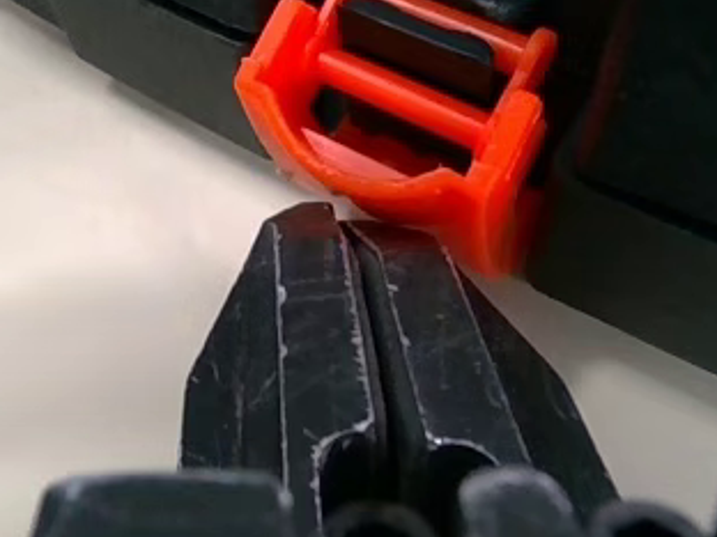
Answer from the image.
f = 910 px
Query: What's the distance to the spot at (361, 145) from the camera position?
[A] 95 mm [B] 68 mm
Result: A
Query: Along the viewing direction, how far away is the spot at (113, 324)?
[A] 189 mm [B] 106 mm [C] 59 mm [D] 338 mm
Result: B
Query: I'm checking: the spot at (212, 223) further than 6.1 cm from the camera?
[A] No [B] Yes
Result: B
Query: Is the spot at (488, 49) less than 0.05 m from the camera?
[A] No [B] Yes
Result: A
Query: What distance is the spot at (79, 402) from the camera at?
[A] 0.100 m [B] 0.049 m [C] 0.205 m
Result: A
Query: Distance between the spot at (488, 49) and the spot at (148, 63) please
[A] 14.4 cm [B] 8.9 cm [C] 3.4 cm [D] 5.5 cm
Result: D
